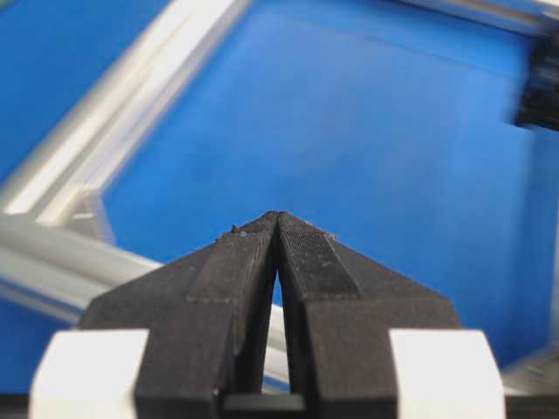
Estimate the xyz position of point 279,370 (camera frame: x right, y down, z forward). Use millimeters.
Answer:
(4, 65, 220)

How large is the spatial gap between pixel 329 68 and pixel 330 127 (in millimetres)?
55

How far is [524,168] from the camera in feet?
1.068

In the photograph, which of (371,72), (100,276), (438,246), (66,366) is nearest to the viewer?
(66,366)

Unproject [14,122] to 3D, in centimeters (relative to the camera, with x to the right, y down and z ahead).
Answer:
(-14.7, -4.8, 32.0)

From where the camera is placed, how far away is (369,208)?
29.8 centimetres

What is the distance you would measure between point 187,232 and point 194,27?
0.142 metres

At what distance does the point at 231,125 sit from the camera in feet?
1.081

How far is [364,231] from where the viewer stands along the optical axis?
11.31 inches

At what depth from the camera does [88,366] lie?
0.063 metres

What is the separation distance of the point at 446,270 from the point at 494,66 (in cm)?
18.0

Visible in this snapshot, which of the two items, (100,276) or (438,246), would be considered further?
(438,246)

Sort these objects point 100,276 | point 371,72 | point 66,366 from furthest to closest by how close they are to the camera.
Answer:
point 371,72, point 100,276, point 66,366

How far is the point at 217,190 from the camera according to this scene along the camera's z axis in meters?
0.299

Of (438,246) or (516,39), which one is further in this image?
(516,39)

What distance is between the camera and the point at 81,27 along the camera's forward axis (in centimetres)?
37.6

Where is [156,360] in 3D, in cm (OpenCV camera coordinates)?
(-1.3, 1.8, 6.4)

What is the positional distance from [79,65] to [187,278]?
0.303 metres

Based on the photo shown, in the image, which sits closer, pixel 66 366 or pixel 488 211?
pixel 66 366

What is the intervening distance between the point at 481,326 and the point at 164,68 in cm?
22.0

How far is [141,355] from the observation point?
65 millimetres

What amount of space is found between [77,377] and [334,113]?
297 millimetres

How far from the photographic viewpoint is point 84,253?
26.0cm
